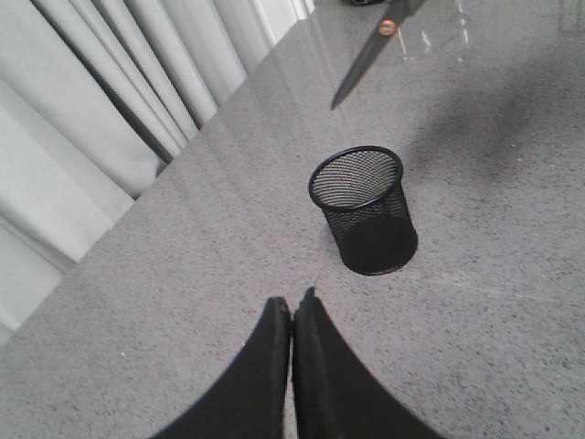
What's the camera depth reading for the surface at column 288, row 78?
about 85.8 cm

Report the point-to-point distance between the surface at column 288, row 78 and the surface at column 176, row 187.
about 31.5 cm

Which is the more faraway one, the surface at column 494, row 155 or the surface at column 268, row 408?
the surface at column 494, row 155

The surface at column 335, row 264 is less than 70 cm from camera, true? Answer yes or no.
yes

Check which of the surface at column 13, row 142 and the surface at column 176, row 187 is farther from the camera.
the surface at column 176, row 187

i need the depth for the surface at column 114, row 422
about 42.4 cm

